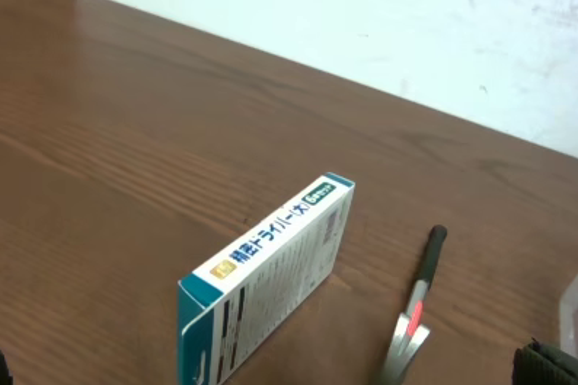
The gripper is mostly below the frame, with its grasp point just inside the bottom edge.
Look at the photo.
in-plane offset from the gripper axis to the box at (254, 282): left: 1.1 cm, down: 6.2 cm
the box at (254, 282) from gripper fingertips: 13.3 cm
